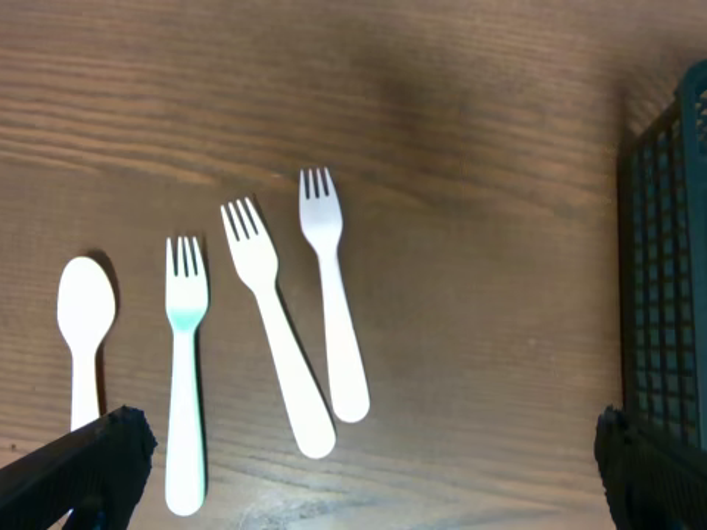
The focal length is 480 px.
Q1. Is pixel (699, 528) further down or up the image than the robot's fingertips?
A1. down

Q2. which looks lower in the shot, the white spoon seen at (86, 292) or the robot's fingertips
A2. the robot's fingertips

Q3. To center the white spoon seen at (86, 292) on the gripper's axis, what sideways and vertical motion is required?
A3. left 6.8 in / down 2.7 in

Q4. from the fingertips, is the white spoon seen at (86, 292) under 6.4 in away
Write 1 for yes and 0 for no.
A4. 0

